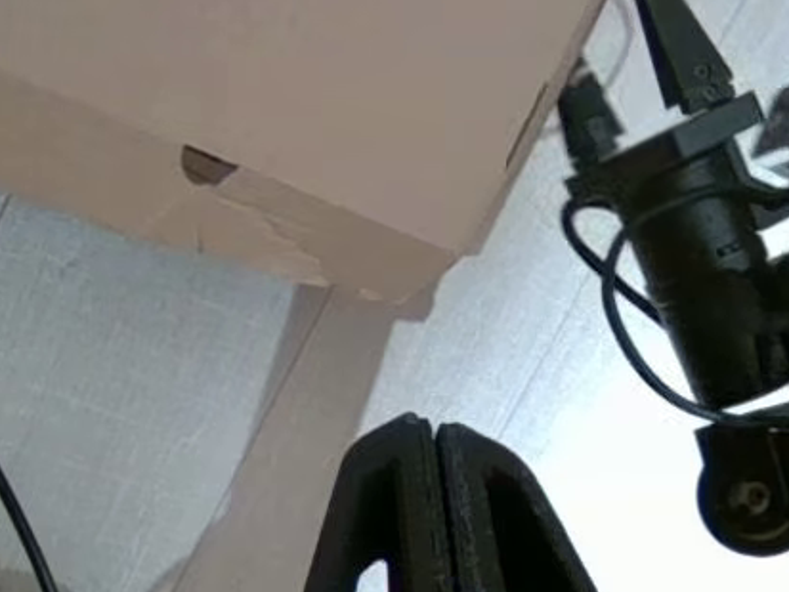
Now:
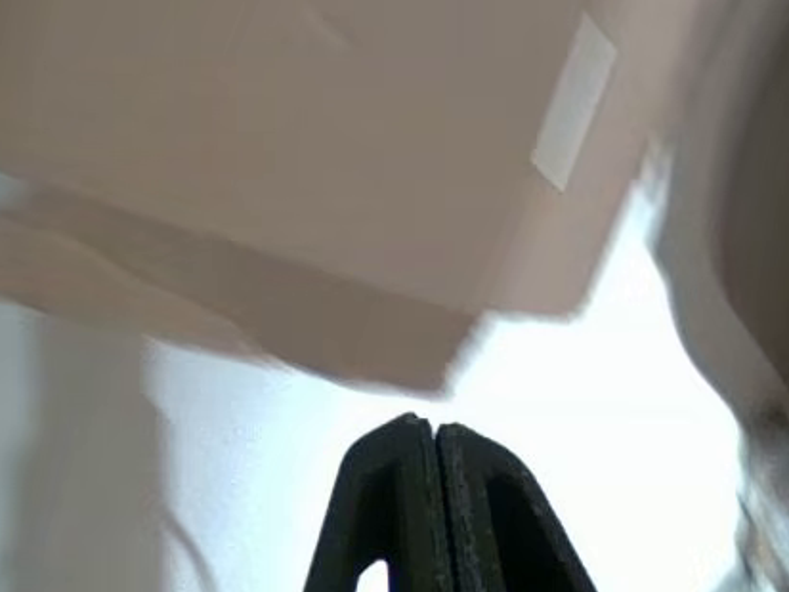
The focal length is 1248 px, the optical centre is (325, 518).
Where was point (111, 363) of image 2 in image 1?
[284, 428]
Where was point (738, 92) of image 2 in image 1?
out of view
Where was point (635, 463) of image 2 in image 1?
out of view
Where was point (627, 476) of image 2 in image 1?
out of view
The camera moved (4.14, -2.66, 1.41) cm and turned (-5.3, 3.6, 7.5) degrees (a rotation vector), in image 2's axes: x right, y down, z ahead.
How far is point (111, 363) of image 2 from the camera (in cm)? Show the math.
Same point in image 1: (284, 428)
Lens distortion: small
With the camera's turn undone = (284, 428) rotated by (5.3, -3.6, -7.5) degrees = (185, 322)
Disparity in x = 185 - 111 = 74 px
Pixels from centre = 185 - 325 = -140 px
Depth = (focal length · move right - pixels from centre · move ahead) / disparity = (1248 · 4.14 - (-140) · 1.41) / 74 = (5166.72 - (-197.4)) / 74 = 5364.12 / 74 = 72.5 cm
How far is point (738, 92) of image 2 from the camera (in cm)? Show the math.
Same point in image 1: out of view, so can't triangulate
Depth by eye ≈ 109.1 cm
